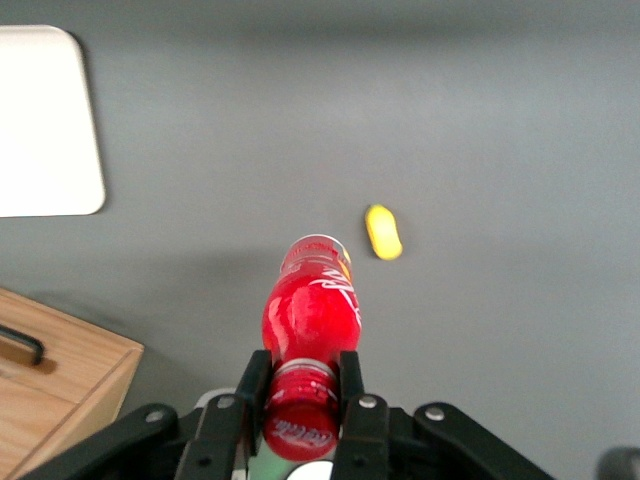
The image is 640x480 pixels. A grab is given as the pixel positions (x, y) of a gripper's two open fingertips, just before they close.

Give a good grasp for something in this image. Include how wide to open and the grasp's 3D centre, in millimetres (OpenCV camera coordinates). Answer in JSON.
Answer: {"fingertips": [[362, 236], [400, 226]], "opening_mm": 62, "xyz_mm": [90, -15, 611]}

